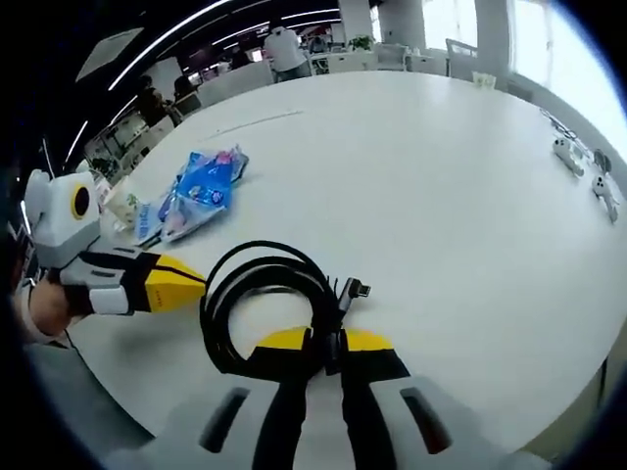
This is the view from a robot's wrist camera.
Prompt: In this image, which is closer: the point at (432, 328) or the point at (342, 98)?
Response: the point at (432, 328)

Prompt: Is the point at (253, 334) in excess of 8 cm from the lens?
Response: yes

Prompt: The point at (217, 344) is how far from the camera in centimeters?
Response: 12.6 cm

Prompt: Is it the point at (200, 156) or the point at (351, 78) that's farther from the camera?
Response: the point at (351, 78)

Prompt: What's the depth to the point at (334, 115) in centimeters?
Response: 34.9 cm

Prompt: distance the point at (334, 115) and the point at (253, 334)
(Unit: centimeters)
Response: 38.4 cm

